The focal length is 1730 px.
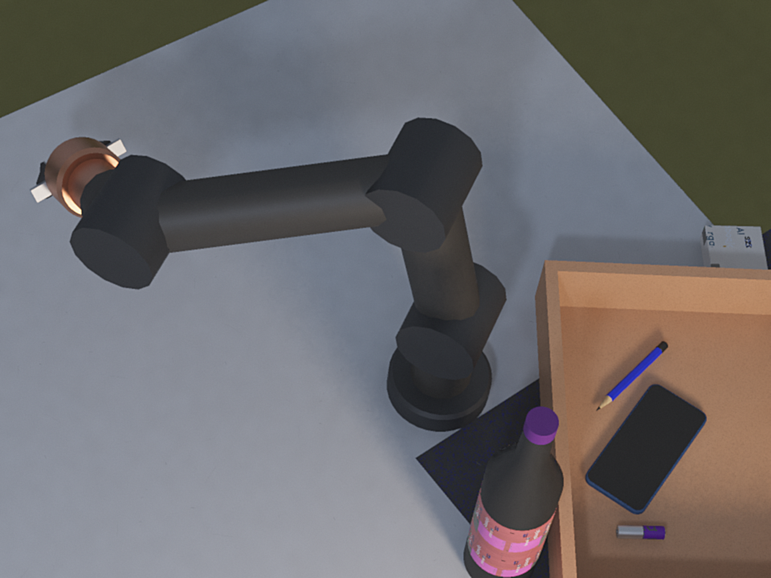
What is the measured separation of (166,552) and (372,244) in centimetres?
44.8

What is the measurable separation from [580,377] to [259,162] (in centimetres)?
46.4

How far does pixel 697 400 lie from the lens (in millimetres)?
1923

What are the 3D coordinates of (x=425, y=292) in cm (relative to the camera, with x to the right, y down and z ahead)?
(3.9, 0.4, 170.6)

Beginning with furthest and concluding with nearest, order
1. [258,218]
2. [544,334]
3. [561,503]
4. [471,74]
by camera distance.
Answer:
[471,74] > [544,334] > [561,503] > [258,218]

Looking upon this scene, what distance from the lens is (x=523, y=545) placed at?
1.69m

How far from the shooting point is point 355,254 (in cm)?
199.9

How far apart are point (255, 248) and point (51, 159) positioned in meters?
0.31

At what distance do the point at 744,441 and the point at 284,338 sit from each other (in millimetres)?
520

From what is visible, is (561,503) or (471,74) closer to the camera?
(561,503)

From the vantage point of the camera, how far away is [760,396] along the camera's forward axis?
1.93m

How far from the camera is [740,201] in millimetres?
3180

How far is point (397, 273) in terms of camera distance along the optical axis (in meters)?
1.99

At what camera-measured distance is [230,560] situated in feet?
5.84

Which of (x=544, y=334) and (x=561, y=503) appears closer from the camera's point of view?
(x=561, y=503)

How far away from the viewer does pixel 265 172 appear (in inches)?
63.54

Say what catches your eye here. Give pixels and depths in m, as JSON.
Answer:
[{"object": "battery", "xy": [640, 532], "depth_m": 1.814}, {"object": "pencil", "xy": [634, 374], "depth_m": 1.924}]

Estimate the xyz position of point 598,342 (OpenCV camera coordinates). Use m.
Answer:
(0.241, 0.060, 1.954)
